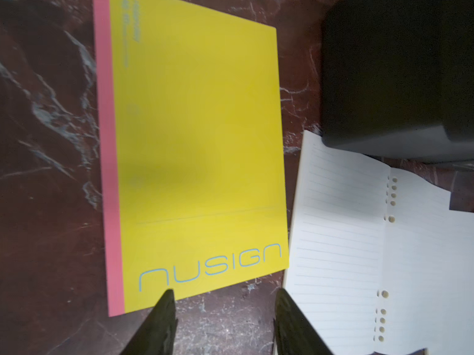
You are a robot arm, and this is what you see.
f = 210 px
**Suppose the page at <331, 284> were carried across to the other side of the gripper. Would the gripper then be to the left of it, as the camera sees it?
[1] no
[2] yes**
[1]

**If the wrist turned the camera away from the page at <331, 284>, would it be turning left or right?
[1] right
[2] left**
[2]

